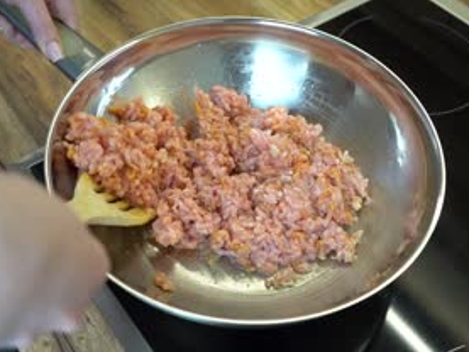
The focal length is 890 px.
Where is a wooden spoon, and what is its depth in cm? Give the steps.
Position in the image: (105, 207)
Edge pixels: (73, 193), (146, 222)
Size in pixels = √((146 - 73)² + (222 - 193)²) = 79 px
Real size ≈ 5.2 cm
Depth = focal length · real size / size in pixels = 890 · 5.2 / 79 = 58.6 cm
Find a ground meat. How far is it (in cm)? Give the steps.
Position in the image: (229, 181)
Edge pixels: (66, 134), (354, 219)
Size in pixels = √((354 - 66)² + (219 - 134)²) = 300 px
Real size ≈ 21.1 cm
Depth = focal length · real size / size in pixels = 890 · 21.1 / 300 = 62.6 cm
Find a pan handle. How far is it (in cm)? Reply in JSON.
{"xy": [16, 17], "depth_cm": 67.1}
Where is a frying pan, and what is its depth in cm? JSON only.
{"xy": [264, 82], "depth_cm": 70.8}
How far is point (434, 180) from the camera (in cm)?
61.0
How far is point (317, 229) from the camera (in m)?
0.612
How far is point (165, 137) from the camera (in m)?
0.649
